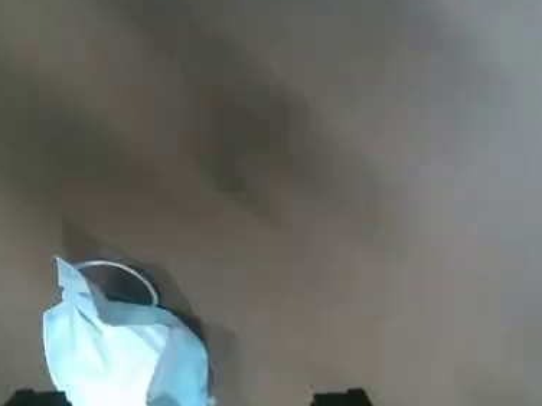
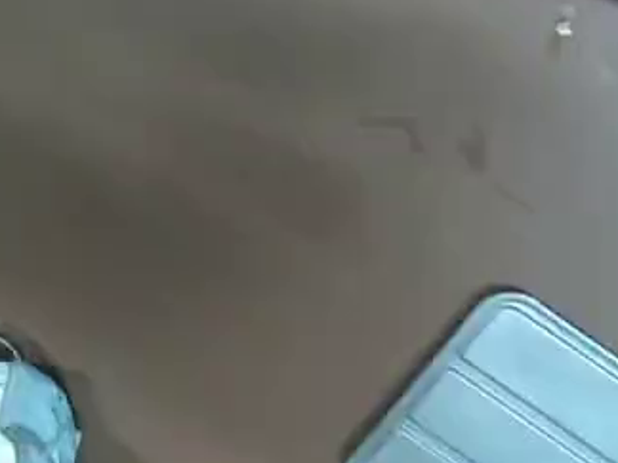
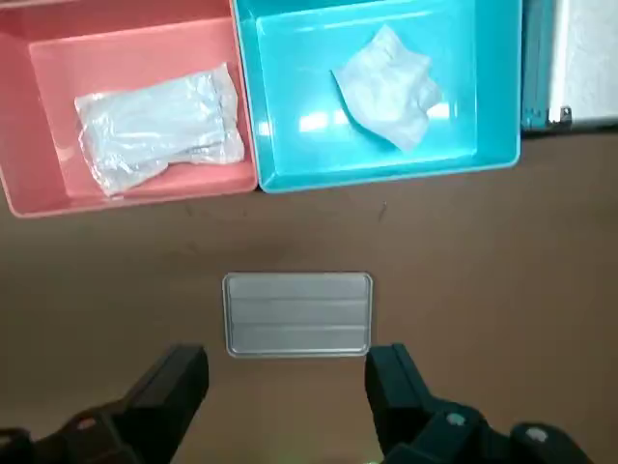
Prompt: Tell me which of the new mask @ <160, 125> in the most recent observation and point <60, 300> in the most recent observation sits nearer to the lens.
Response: new mask @ <160, 125> in the most recent observation

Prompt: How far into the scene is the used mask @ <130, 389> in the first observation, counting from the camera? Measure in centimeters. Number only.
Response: 29.6

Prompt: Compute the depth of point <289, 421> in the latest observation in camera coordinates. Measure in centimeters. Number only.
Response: 65.9

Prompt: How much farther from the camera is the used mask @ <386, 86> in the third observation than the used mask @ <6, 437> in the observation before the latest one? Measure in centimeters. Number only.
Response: 11.7

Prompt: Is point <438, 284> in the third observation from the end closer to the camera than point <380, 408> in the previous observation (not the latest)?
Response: Yes

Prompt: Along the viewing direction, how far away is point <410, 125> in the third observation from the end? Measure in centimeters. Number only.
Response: 25.4

